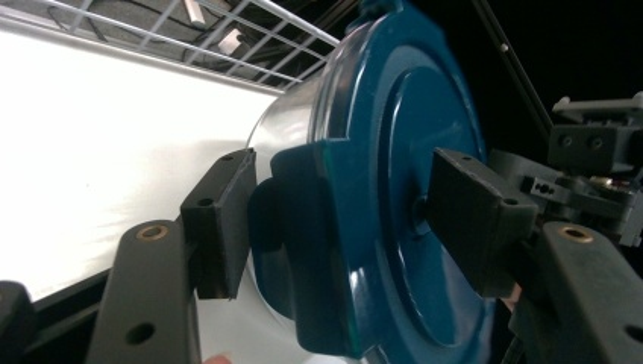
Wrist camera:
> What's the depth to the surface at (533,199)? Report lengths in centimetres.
The surface at (533,199) sits about 16.6 centimetres away.
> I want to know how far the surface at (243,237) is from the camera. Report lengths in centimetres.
I'd say 9.1 centimetres.
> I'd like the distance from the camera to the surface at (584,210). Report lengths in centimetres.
16.5 centimetres, roughly.
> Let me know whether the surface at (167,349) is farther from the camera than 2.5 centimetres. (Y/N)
Y.
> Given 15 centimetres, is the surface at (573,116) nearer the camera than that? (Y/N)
N.
